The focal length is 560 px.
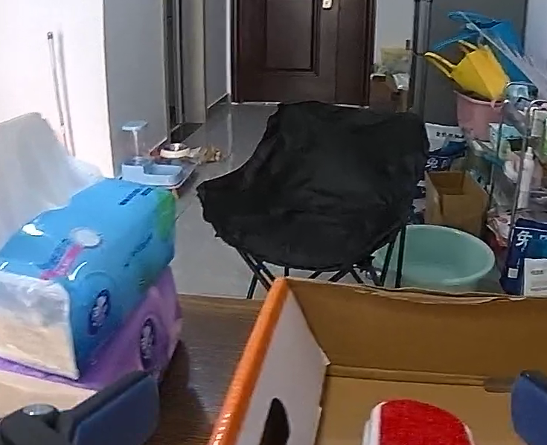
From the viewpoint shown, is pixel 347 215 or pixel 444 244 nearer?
pixel 347 215

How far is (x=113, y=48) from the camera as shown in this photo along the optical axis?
2.512 metres

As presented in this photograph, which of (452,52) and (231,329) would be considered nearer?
(231,329)

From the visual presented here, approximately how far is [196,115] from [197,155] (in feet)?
3.010

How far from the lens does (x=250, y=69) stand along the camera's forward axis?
4527 millimetres

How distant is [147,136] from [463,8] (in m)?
1.822

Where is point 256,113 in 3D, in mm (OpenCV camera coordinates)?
(-141, -844, 4278)

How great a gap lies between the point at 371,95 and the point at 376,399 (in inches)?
159.39

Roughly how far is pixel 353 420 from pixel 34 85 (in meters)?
2.620

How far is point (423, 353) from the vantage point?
1.093 feet

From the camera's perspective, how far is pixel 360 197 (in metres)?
1.499

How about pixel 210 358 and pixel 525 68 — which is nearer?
pixel 210 358

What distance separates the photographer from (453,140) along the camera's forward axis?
2.567 m

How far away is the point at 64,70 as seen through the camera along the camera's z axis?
2454mm

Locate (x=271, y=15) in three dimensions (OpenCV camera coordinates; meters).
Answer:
(-0.045, -1.680, 4.335)

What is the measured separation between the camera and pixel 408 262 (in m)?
1.819

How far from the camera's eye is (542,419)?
0.109 metres

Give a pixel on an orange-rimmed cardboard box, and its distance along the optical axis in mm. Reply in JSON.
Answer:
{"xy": [250, 383], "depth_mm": 246}
